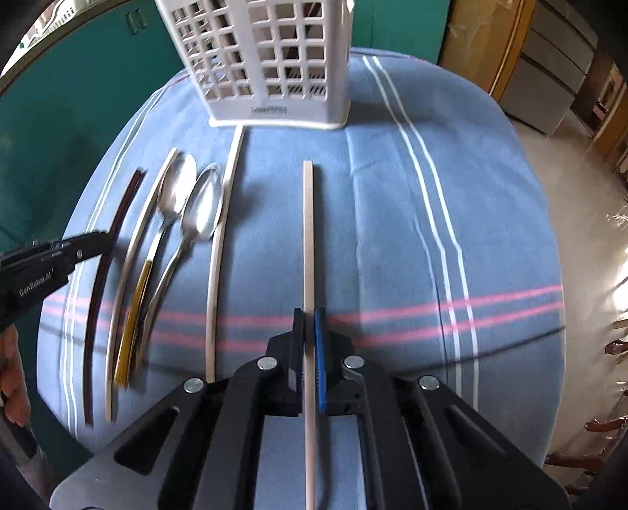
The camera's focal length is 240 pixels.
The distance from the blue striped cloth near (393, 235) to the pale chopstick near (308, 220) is 5.6 centimeters.
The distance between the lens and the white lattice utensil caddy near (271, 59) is 13.4 centimeters.
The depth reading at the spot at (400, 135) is 18.5 centimeters.
